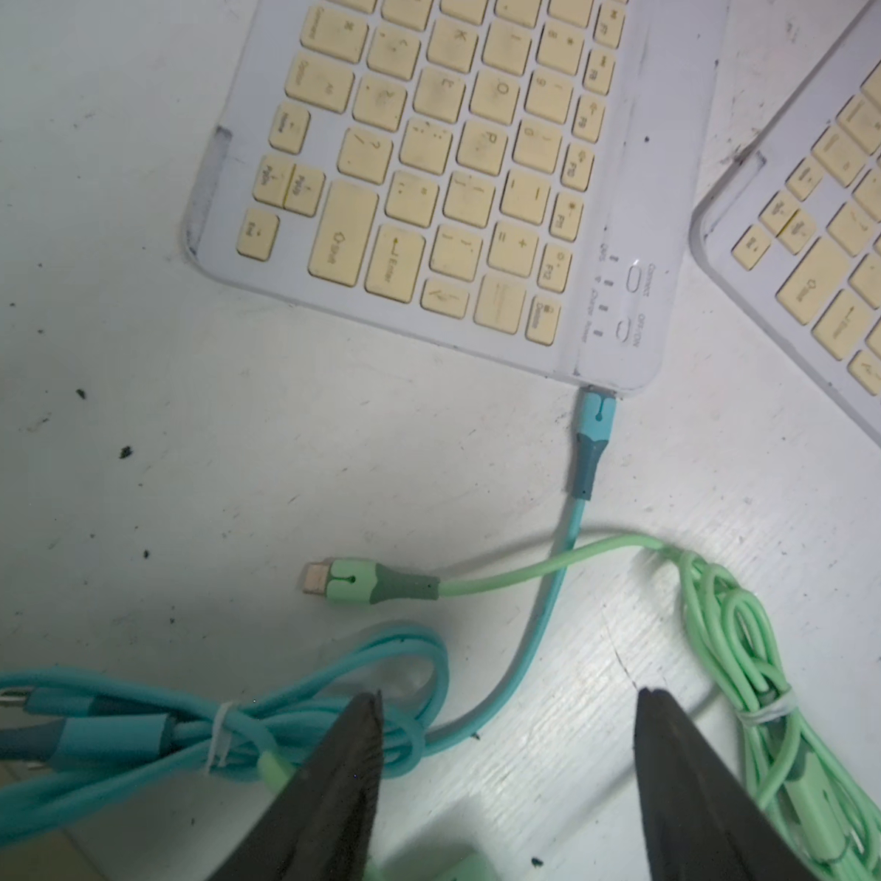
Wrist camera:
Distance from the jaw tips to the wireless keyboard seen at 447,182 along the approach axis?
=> 0.112 meters
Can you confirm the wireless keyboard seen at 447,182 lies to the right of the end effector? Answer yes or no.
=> No
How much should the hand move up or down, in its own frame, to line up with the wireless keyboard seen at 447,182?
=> Up: 0.084 meters
